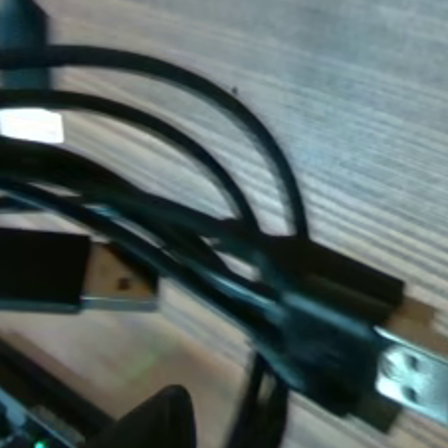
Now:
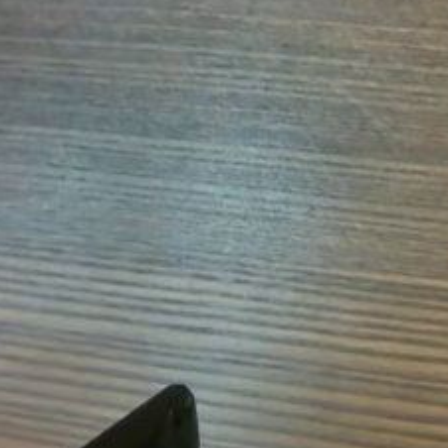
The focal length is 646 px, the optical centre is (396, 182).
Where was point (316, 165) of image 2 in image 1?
out of view
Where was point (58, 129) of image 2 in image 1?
out of view
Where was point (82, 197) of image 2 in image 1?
out of view
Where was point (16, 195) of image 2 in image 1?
out of view
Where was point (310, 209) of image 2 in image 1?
out of view
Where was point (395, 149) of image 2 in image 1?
out of view
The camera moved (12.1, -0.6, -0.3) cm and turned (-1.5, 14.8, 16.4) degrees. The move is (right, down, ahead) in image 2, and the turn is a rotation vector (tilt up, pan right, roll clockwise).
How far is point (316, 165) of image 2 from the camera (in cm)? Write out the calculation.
Match in image 1: out of view, so can't triangulate
Depth by eye ≈ 16.2 cm
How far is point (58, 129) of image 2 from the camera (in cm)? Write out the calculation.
Match in image 1: out of view, so can't triangulate
Depth by eye ≈ 17.1 cm
